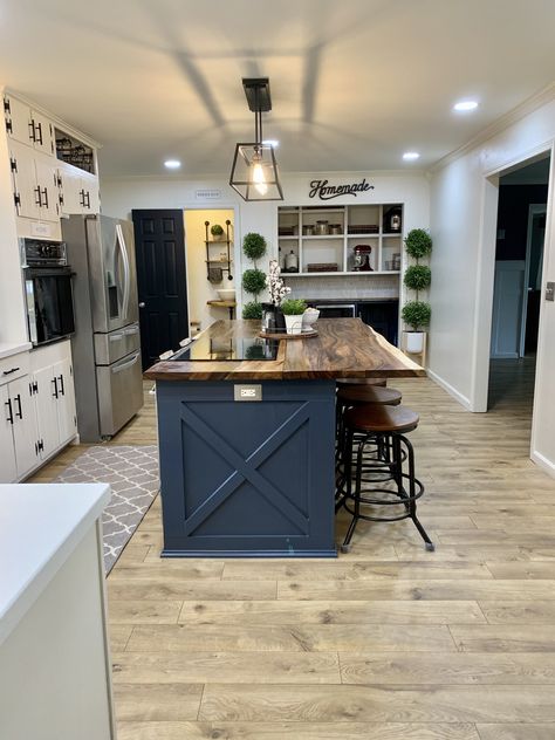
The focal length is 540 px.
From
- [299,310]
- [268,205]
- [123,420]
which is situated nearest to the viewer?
[299,310]

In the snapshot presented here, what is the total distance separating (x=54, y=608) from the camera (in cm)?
94

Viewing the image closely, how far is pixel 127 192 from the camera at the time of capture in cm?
701

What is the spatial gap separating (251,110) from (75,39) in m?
1.41

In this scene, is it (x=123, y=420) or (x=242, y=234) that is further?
(x=242, y=234)

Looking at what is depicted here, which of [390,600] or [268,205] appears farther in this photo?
[268,205]

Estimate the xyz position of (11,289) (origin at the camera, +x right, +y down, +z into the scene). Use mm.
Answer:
(-1832, -551, 3686)

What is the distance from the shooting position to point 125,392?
4789 mm

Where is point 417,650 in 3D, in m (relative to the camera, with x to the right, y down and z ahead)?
(0.53, 1.05, 2.01)

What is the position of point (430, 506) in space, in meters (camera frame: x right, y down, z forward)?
(0.92, 0.82, 3.24)

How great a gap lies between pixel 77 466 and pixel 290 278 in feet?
15.0

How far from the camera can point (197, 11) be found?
2492mm

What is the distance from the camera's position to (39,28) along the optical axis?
2.65 m

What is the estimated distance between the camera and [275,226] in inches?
279

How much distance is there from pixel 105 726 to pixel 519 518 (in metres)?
2.59

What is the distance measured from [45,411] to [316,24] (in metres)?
3.01

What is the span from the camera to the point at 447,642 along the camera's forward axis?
6.75 feet

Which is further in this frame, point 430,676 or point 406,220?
point 406,220

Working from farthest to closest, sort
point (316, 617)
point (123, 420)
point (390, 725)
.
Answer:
1. point (123, 420)
2. point (316, 617)
3. point (390, 725)

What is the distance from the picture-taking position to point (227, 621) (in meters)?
2.20

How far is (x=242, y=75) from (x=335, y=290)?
453 cm

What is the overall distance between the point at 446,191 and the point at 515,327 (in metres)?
3.02

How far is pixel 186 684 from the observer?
1862mm
